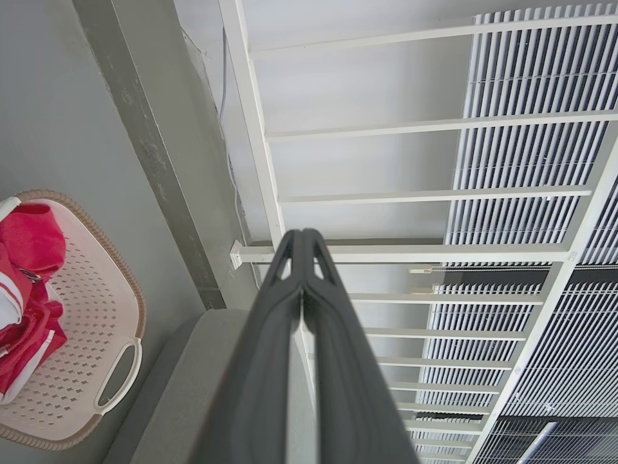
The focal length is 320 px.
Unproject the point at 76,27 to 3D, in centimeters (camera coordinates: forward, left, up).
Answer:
(50.2, 41.2, 36.4)

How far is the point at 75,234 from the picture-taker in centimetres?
38.8

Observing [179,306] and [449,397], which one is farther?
[449,397]

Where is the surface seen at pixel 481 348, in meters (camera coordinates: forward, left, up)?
(1.182, -0.629, -0.425)

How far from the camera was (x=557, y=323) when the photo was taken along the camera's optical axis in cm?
111.2

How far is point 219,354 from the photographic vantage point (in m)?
0.65

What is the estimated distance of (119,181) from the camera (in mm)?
609

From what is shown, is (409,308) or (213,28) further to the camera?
(409,308)

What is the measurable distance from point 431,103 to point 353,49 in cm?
27.4

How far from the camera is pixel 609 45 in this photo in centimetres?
61.7

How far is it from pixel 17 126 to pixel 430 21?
0.89m

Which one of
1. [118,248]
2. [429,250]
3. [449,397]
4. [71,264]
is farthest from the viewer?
[449,397]

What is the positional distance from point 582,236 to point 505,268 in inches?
8.47

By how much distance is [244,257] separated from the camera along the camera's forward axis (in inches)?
40.28

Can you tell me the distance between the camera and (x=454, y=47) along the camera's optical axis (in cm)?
80.5

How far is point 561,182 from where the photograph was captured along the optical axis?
0.80 m

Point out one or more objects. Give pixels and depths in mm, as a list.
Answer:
- basket [92,303]: 477 mm

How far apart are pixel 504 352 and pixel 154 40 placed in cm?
146.1
